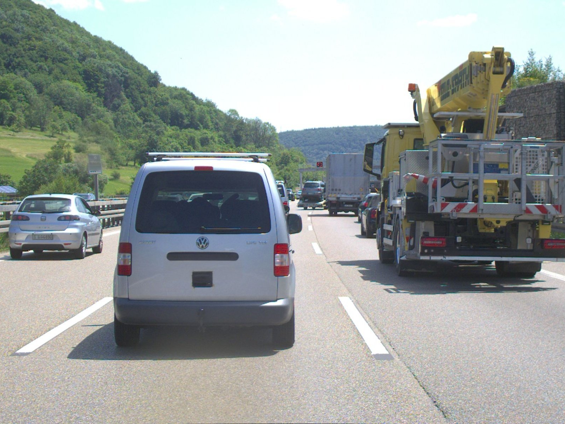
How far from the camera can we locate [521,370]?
10.5 meters

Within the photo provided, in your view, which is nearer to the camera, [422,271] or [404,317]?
[404,317]

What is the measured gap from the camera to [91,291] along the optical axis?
18.2m

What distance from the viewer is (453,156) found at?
68.0 feet

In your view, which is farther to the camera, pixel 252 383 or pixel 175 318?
pixel 175 318

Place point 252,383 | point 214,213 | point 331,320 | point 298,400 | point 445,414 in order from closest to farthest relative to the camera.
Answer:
point 445,414 < point 298,400 < point 252,383 < point 214,213 < point 331,320

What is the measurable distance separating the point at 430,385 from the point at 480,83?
1090 centimetres

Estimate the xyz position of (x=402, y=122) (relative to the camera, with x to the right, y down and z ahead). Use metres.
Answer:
(2.46, -1.83, 24.93)

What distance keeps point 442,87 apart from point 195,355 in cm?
1516

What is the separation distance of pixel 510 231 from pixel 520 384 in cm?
1106

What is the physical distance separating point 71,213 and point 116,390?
17.2m

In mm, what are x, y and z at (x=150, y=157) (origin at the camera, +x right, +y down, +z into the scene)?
(-1277, -526, 11679)

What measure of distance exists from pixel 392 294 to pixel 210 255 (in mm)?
7512

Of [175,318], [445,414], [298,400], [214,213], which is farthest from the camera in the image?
[214,213]

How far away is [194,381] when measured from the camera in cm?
982

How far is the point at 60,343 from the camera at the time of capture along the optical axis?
12.1 metres

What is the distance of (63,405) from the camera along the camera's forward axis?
864 centimetres

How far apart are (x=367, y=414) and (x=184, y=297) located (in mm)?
2926

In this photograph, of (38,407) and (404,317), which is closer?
(38,407)

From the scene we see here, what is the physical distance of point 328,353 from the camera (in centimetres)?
1124

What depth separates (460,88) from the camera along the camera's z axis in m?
22.0

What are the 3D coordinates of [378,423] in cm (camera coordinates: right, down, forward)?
(63, 138, 798)

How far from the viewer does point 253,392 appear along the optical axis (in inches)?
361
